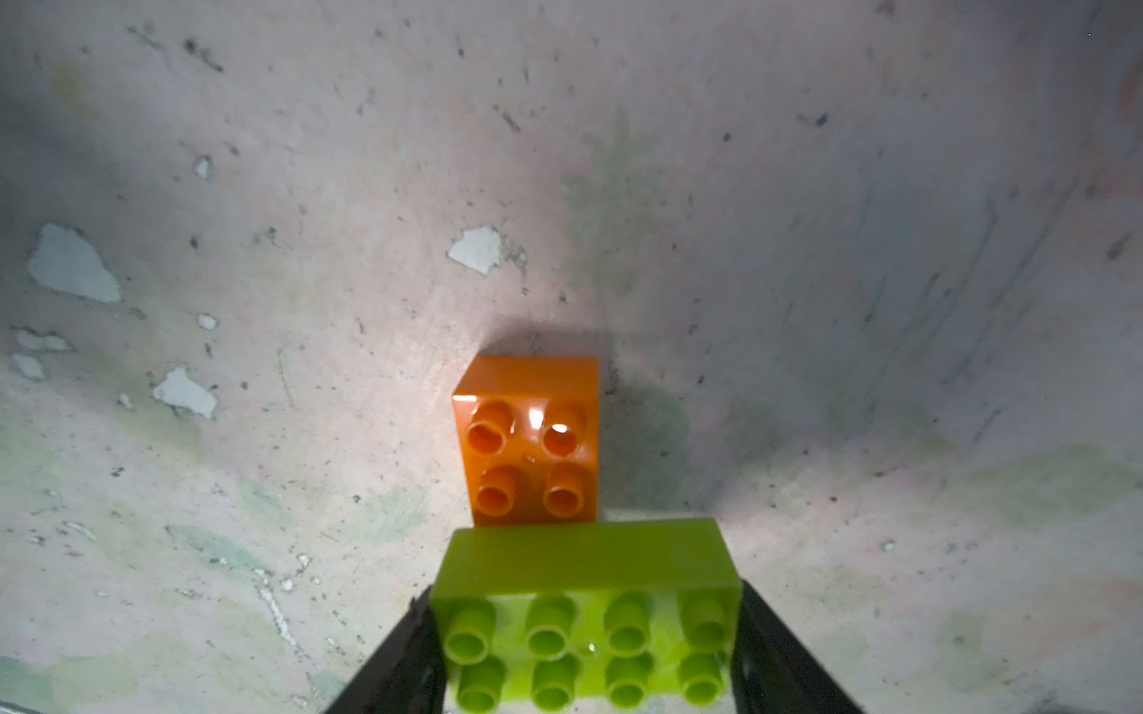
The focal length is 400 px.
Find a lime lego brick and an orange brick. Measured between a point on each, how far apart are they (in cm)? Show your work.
Lime lego brick: pixel (573, 611), depth ~ 7.5 cm
Orange brick: pixel (525, 403), depth ~ 8.6 cm
Difference across the image ~ 3.7 cm
Depth difference = 8.6 - 7.5 = 1.1 cm
Straight-line distance = sqrt(difference across the image**2 + depth difference**2) = sqrt(3.7**2 + 1.1**2) = 3.9 cm
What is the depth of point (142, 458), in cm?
12.4
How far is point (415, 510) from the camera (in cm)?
12.9
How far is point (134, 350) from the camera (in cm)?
10.9
